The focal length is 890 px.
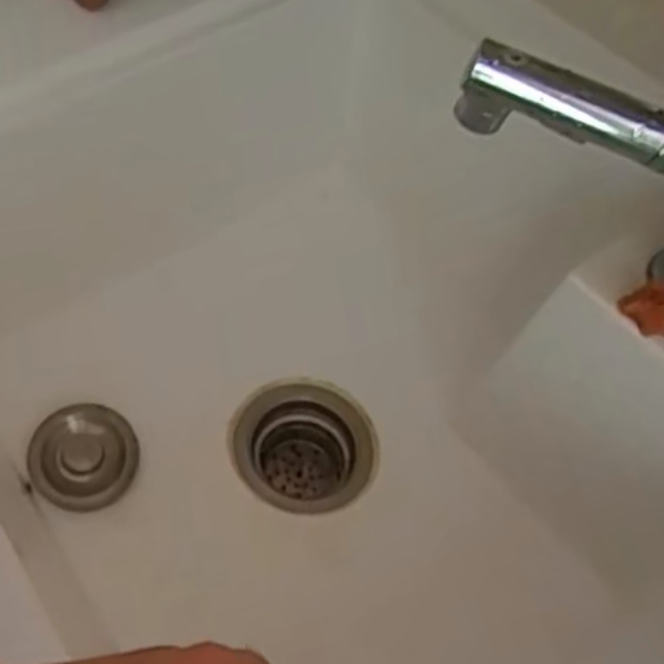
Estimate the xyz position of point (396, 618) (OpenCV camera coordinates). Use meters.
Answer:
(0.043, 0.215, 0.724)

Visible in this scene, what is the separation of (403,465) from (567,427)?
0.123m

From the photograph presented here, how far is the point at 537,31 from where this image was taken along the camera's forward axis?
2.163ft

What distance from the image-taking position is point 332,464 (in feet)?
2.502

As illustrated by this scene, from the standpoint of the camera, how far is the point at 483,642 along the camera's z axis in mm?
713

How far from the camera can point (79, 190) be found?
65.0 centimetres

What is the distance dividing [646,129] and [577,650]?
0.391 metres

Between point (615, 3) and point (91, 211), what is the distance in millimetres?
448

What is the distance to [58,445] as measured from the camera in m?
0.666

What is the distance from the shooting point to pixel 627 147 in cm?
49.3

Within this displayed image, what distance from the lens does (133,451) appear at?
67.8 centimetres

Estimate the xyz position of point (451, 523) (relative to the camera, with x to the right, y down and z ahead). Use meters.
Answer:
(0.085, 0.142, 0.723)

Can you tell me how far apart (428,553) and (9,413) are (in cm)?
37.2

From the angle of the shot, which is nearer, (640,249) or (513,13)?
(640,249)

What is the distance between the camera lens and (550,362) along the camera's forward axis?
615 millimetres

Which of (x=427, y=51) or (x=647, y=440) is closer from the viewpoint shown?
(x=647, y=440)

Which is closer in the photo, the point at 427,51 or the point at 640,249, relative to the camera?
the point at 640,249

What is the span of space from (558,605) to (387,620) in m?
0.123

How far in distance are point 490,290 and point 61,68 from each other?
16.66 inches

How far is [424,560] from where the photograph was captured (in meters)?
0.724

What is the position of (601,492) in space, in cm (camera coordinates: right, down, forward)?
(18.7, 11.1, 70.0)
